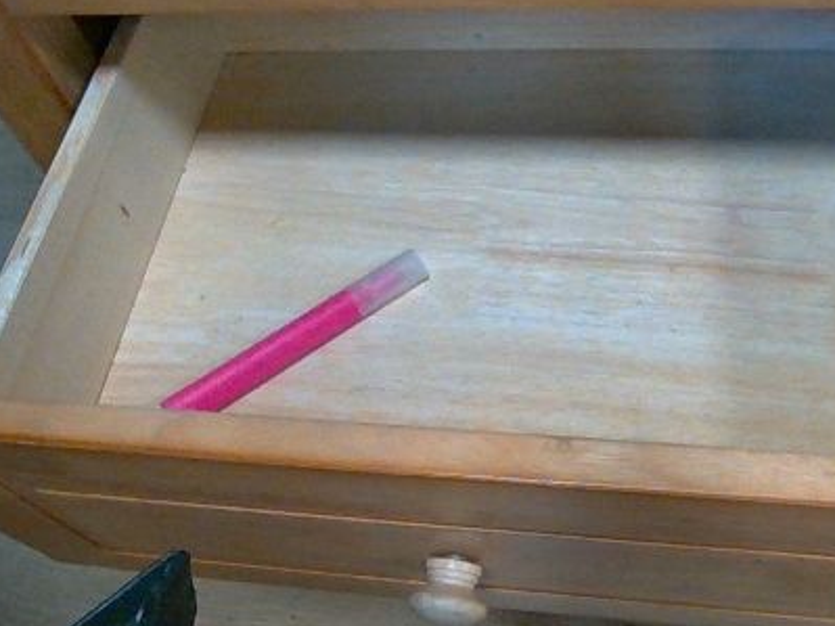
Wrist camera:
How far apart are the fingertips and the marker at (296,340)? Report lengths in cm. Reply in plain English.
Straight-line range from the fingertips to the marker at (296,340): 25.6 centimeters.
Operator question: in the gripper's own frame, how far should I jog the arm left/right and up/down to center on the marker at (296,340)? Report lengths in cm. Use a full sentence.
Aligning the claw with the marker at (296,340) in the end effector's frame takes 7.3 centimeters left and 8.6 centimeters down.
